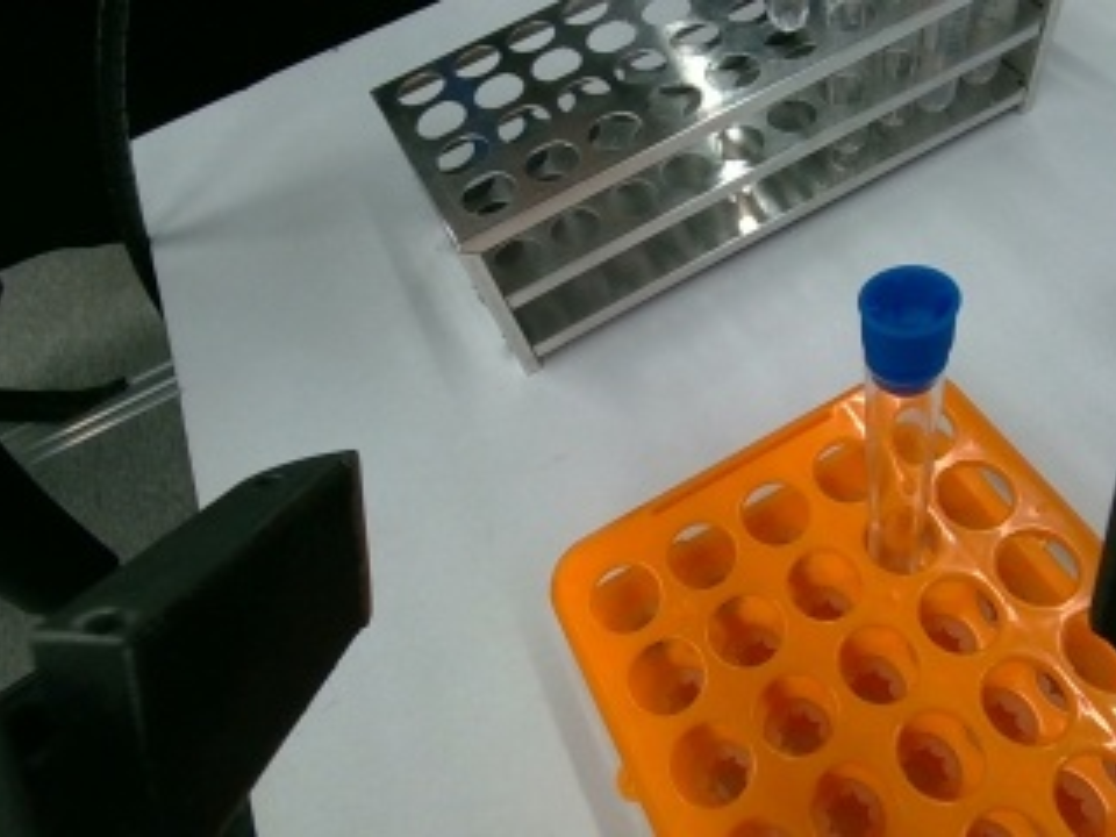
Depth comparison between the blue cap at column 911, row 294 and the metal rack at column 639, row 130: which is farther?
The metal rack

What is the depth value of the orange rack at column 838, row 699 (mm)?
173 millimeters

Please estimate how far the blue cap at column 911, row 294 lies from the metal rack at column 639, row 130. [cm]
15.4 centimeters

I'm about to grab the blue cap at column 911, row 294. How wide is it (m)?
0.014 meters

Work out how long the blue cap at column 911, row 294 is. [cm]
2.2 centimeters

